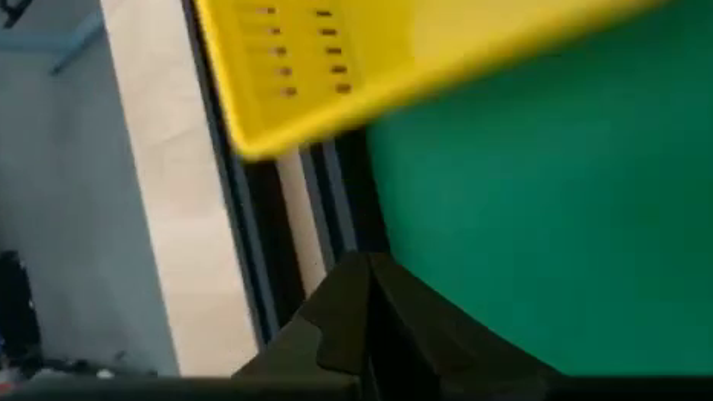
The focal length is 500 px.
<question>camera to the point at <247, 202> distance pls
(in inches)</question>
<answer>About 9.6 inches from the camera.</answer>
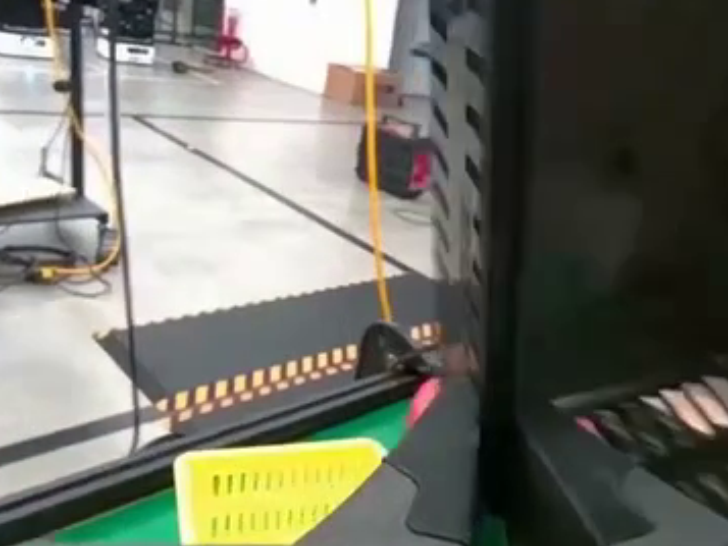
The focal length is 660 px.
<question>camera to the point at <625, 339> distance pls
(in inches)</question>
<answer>About 6.7 inches from the camera.</answer>
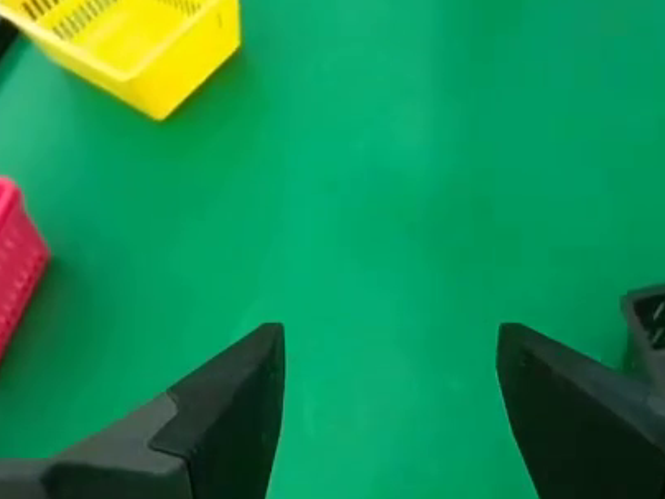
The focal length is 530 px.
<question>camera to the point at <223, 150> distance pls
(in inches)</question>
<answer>About 14.2 inches from the camera.</answer>
